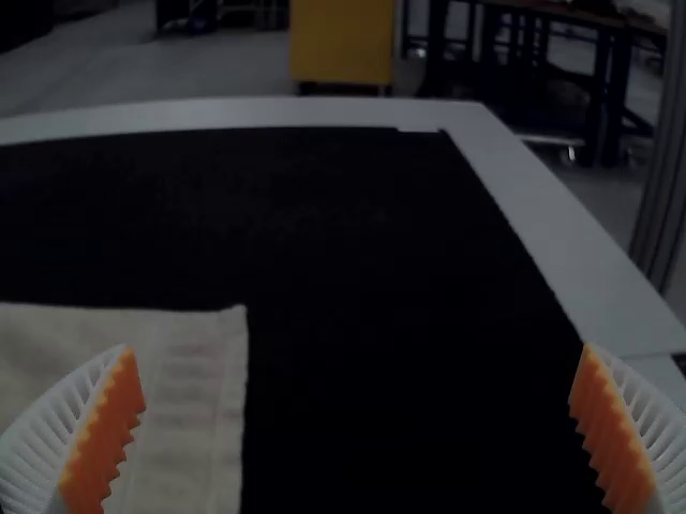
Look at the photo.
[request] Find the real distance, not the image one, between the towel at (191, 402) and the spot at pixel (211, 387).
Options: 1.9 centimetres | 4.1 centimetres
[reply] 1.9 centimetres
[request] Find the real distance, not the image one, between the spot at pixel (218, 317) and the spot at pixel (237, 316). (in cm)
[reply] 1.5 centimetres.
[request] Find the real distance, not the image one, between the spot at pixel (81, 138) and the spot at pixel (71, 332).
Options: 116.0 centimetres | 53.9 centimetres
[reply] 53.9 centimetres
[request] Find the real distance, not the image one, between the spot at pixel (630, 187) and the spot at pixel (586, 248).
Options: 172.3 centimetres | 254.3 centimetres
[reply] 254.3 centimetres
[request] Would the towel at (191, 402) be more than 60 centimetres from the camera in this shot?
Options: No | Yes
[reply] No
[request] How far away does the spot at pixel (211, 387) sit from the point where this was shot?
Options: 37.3 centimetres | 81.4 centimetres
[reply] 37.3 centimetres
[request] Let me know the depth of the spot at pixel (237, 316).
Options: 83.7 centimetres | 44.7 centimetres
[reply] 44.7 centimetres
[request] what depth is the spot at pixel (586, 248) at
Options: 89.1 centimetres | 59.1 centimetres
[reply] 59.1 centimetres
